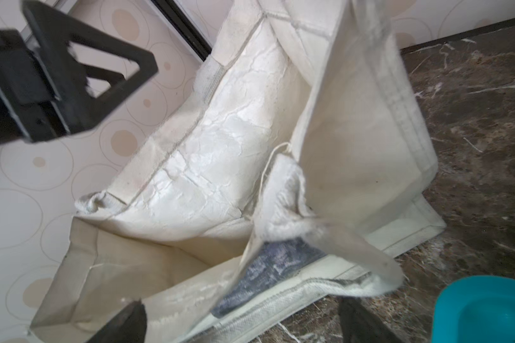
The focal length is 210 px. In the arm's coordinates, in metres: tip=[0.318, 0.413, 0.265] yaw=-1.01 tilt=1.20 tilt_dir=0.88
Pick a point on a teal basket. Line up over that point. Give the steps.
Teal basket: pixel (494, 339)
Where the gripper would land: (371, 333)
Gap right in the picture: about 0.101 m
Gap up in the picture: about -0.009 m
Picture right, in the arm's axes = (cos(yaw), sin(yaw)) = (cos(-1.01), sin(-1.01)) = (0.532, -0.847)
Picture up, in the arm's axes = (-sin(yaw), cos(yaw)) = (0.847, 0.532)
Move = gap right * picture right + gap up * picture up = 0.101 * (0.532, -0.847) + (-0.009) * (0.847, 0.532) = (0.046, -0.090) m
New position = tip + move = (0.318, 0.413) + (0.046, -0.090) = (0.364, 0.323) m
Length of the move = sqrt(0.046^2 + (-0.090)^2) = 0.101 m
Lined up before the move (within 0.02 m)? 0.101 >= 0.02, so no
